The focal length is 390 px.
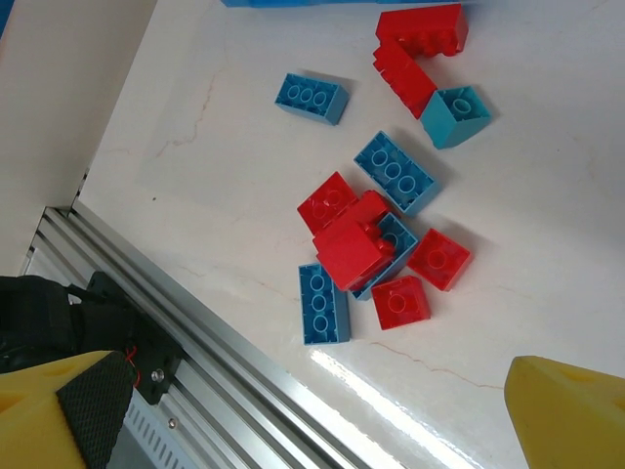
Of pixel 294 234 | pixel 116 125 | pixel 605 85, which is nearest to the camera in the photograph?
pixel 605 85

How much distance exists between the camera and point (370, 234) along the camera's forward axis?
0.261 m

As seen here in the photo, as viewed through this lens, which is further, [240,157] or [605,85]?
[240,157]

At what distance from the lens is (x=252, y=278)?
1.219ft

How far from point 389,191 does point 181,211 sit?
0.259 meters

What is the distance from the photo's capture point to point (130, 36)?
2.050 ft

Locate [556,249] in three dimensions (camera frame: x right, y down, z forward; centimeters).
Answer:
(15.7, 1.0, 24.3)

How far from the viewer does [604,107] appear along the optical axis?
242mm

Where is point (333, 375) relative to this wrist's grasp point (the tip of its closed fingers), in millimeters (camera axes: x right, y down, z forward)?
(17, 80, 216)

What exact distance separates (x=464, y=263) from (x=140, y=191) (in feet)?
1.345

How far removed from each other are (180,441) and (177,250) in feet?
0.651

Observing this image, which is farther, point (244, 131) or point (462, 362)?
point (244, 131)

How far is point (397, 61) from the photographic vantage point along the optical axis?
0.960 ft

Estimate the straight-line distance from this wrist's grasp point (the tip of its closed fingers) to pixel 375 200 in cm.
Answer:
20.2

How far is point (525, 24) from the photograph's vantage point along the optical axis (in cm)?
27.7

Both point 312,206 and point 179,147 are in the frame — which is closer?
point 312,206

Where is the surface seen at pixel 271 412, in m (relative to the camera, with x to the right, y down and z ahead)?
(-0.034, 0.157, 0.338)

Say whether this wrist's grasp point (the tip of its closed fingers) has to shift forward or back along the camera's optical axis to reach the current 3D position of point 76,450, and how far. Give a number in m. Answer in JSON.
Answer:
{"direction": "back", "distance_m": 0.018}

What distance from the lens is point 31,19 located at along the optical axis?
52.1 cm

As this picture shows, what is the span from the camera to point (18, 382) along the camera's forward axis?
2.92 inches

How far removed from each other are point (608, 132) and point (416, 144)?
0.404 feet

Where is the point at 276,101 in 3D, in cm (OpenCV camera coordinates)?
(-3.2, -12.6, 36.3)

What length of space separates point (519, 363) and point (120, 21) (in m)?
0.727

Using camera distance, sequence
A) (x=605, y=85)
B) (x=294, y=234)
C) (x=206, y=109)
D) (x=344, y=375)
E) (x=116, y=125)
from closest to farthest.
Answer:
(x=605, y=85) < (x=344, y=375) < (x=294, y=234) < (x=206, y=109) < (x=116, y=125)

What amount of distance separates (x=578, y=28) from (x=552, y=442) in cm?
28.9

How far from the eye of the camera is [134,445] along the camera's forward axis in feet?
1.381

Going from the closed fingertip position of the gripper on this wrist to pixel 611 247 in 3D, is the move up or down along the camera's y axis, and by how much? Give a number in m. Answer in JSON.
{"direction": "up", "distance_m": 0.026}
